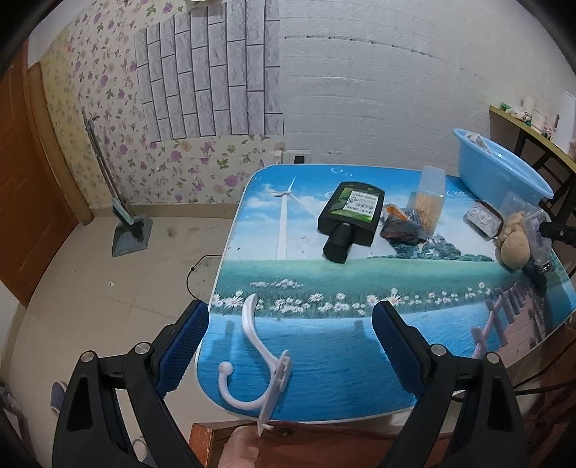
Does the black bottle measure less than 2.5 centimeters from side to side? Return a boolean.
false
Depth to the white plastic wall hook at (280, 368), please. Use cm.
~12.4 centimeters
Can you tell how far the black bottle is from the camera? Use cm.
~21.2 centimeters
